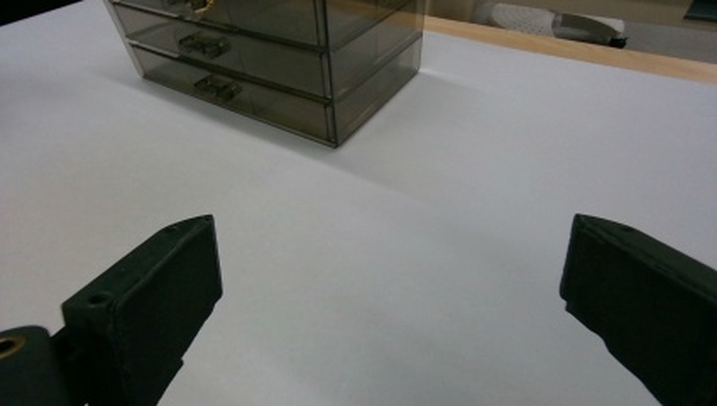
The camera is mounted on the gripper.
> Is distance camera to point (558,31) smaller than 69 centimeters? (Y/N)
N
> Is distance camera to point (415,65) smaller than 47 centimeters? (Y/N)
Y
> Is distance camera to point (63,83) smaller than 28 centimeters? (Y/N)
N
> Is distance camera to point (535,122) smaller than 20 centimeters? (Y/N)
N
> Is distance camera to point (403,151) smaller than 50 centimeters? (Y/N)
Y
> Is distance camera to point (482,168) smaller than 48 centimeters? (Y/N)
Y
